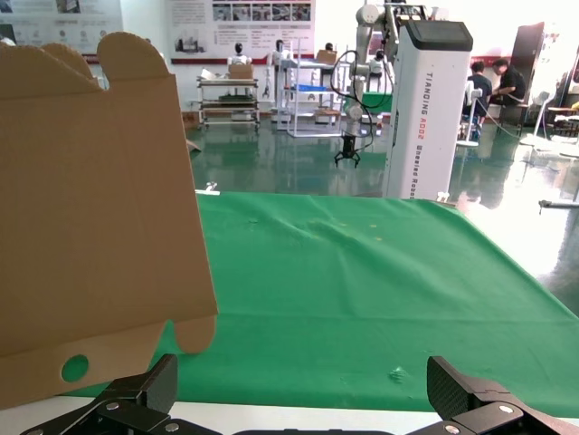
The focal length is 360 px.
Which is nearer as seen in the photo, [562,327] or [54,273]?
[54,273]

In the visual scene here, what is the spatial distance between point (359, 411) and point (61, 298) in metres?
0.272

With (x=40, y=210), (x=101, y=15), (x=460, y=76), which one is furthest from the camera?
(x=101, y=15)

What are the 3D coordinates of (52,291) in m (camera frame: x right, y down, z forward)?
(-0.197, 0.060, 0.288)

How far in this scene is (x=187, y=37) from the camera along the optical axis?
5.179m

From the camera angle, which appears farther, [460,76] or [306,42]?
[306,42]

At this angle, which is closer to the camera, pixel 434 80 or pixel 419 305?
pixel 419 305

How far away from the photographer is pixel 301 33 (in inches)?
201.01

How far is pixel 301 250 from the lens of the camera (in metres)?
0.572

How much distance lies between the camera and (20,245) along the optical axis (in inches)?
10.68

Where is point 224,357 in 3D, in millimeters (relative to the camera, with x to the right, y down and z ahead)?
(-68, 142, 362)

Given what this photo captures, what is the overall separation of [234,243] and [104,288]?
0.301 m

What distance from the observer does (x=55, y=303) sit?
29.2cm

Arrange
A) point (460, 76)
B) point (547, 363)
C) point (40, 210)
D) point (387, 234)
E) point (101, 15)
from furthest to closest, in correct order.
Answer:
1. point (101, 15)
2. point (460, 76)
3. point (387, 234)
4. point (547, 363)
5. point (40, 210)

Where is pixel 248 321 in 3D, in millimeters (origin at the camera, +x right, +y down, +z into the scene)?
(-50, 119, 414)

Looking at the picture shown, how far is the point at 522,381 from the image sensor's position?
0.344 meters

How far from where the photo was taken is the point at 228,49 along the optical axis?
5228mm

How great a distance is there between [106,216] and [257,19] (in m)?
5.619

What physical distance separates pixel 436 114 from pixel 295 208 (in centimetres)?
134.5

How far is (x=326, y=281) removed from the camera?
0.493m

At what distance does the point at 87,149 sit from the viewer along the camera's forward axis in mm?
257

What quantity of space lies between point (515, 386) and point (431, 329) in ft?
0.310

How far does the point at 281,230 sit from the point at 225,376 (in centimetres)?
32.3
